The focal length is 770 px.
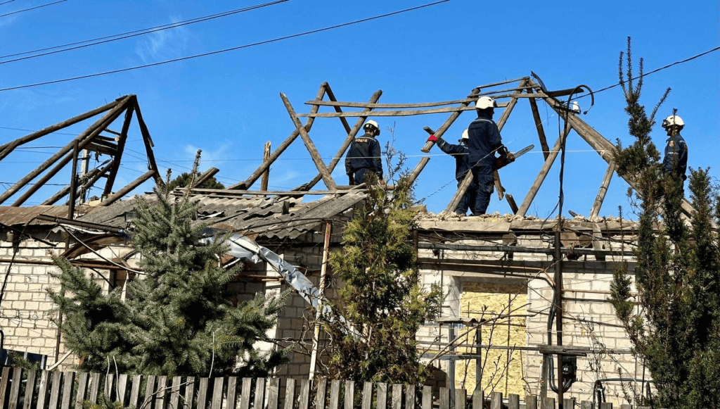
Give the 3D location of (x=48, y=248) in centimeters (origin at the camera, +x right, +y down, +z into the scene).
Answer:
(-492, 69, 1222)

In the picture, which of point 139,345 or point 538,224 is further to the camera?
point 538,224

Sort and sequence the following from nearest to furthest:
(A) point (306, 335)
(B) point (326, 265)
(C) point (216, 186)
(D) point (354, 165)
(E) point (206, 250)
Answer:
(E) point (206, 250) < (B) point (326, 265) < (A) point (306, 335) < (D) point (354, 165) < (C) point (216, 186)

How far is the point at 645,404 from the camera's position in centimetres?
581

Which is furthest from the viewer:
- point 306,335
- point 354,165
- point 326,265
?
point 354,165

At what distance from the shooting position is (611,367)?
376 inches

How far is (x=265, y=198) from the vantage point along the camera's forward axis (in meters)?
12.4

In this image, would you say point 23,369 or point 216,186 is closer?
point 23,369

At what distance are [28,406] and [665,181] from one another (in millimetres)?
5558

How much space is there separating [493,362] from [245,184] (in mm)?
5239

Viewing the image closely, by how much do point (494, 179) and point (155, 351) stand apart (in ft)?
23.3

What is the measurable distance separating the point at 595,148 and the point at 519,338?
2.98 meters

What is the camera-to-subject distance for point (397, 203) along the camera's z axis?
6824mm

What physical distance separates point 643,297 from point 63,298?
4898mm

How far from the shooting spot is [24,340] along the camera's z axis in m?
12.0

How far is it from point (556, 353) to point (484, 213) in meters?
3.44

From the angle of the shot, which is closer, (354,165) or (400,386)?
(400,386)

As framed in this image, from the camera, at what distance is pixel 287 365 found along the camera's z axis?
1008 cm

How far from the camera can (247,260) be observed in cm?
991

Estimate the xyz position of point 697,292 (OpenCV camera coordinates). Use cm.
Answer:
(251, 66, 578)

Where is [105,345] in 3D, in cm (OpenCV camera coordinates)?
(-223, 124, 679)

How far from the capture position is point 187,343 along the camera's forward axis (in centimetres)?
657

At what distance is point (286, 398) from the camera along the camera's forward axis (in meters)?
6.14
